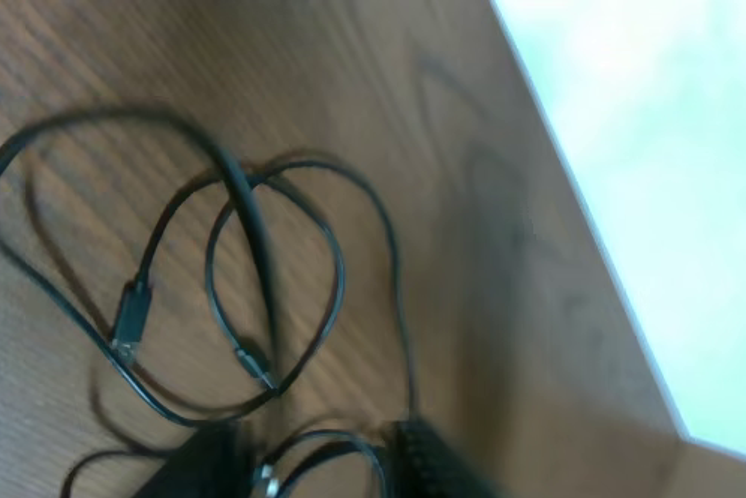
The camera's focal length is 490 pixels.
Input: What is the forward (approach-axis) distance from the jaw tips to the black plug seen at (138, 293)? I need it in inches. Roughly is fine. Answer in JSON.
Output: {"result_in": 6}
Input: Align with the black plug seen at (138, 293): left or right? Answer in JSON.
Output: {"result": "left"}
